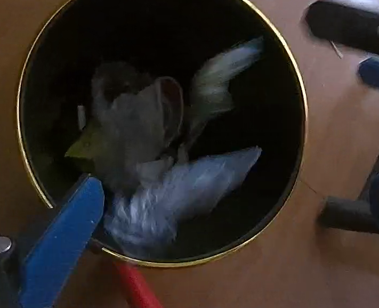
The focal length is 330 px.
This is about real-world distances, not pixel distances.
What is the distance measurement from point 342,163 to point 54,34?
2.131ft

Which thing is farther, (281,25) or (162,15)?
(281,25)

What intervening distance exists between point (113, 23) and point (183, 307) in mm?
488

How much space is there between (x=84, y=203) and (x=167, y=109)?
1.095 feet

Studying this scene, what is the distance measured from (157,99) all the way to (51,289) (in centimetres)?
36.3

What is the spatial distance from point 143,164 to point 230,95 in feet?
0.466

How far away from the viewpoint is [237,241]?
0.284 m

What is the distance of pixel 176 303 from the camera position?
21.88 inches

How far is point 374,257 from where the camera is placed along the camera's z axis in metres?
0.714

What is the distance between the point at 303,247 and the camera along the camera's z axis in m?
0.646

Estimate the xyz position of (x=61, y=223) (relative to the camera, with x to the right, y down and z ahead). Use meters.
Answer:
(-0.039, 0.022, 0.093)

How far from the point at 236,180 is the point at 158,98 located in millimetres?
148

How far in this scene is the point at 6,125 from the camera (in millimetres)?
473

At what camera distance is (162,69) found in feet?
1.428

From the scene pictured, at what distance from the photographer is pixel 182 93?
1.470 ft

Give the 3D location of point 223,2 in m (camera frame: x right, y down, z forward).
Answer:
(0.030, -0.137, 0.276)

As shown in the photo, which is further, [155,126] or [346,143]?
[346,143]

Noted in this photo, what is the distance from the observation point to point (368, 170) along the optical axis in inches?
28.30

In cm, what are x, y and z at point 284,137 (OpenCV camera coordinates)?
(9.7, -1.5, 32.9)

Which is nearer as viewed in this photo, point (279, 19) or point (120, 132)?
point (120, 132)

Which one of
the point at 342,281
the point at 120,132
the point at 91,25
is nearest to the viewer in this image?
the point at 91,25

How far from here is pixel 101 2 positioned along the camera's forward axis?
0.881 feet

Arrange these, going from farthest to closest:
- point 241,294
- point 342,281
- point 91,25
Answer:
point 342,281
point 241,294
point 91,25
